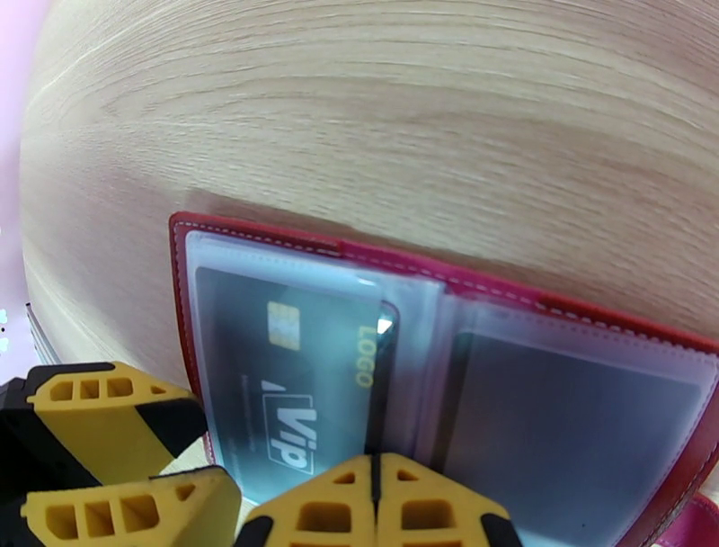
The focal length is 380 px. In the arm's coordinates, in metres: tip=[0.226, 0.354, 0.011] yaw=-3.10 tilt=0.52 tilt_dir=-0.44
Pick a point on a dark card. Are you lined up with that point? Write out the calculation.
Dark card: at (279, 379)
Where the gripper would land: (392, 456)
Error right in the picture ≈ -0.028 m
Error up in the picture ≈ 0.022 m
Picture right, in the arm's axes = (cos(yaw), sin(yaw)) = (cos(-3.10), sin(-3.10)) = (-0.999, -0.042)
Picture up, in the arm's axes = (-sin(yaw), cos(yaw)) = (0.042, -0.999)
Move = error right × picture right + error up × picture up = -0.028 × (-0.999, -0.042) + 0.022 × (0.042, -0.999) = (0.029, -0.021) m
New position = tip + move = (0.226, 0.354) + (0.029, -0.021) = (0.255, 0.333) m
Distance to move = √(0.029² + (-0.021)²) = 0.036 m
Lined up (within 0.02 m)? 0.036 ≥ 0.02, so no
